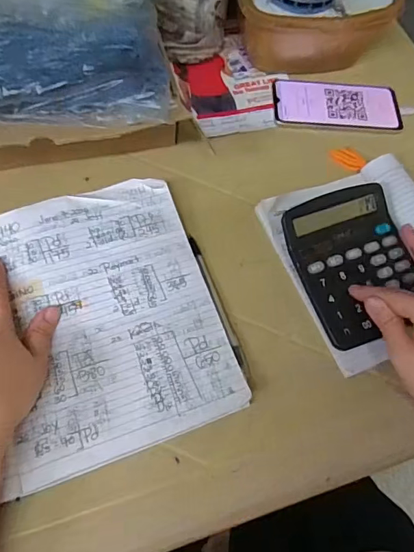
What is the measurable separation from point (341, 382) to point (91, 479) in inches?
8.92

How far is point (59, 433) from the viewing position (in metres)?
0.35

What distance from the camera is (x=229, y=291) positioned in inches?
17.11

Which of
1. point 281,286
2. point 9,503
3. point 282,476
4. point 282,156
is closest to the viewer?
point 9,503

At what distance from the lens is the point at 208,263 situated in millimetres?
450

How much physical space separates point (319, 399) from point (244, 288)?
12.3 cm

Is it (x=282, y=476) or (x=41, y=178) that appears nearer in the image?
(x=282, y=476)

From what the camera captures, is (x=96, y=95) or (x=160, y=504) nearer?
(x=160, y=504)

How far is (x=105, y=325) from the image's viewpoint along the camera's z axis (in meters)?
0.40

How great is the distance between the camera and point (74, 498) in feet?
1.15

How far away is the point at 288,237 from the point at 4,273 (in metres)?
0.26

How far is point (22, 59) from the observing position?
0.37 m

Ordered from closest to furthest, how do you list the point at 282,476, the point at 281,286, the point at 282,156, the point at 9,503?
the point at 9,503 < the point at 282,476 < the point at 281,286 < the point at 282,156

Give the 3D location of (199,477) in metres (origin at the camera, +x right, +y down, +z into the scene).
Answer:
(-0.006, 0.164, 0.367)

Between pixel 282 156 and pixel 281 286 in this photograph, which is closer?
pixel 281 286

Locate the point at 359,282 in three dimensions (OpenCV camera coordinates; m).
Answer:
(0.146, 0.006, 0.423)

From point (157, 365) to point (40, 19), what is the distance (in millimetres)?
303

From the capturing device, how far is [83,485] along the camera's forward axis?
35.4cm

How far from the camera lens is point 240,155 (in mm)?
513

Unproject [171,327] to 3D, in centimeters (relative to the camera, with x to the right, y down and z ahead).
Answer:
(-3.1, 4.6, 40.4)

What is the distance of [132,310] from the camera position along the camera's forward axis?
1.348 feet

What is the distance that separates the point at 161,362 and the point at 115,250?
119 mm

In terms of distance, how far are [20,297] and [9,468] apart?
14.1cm
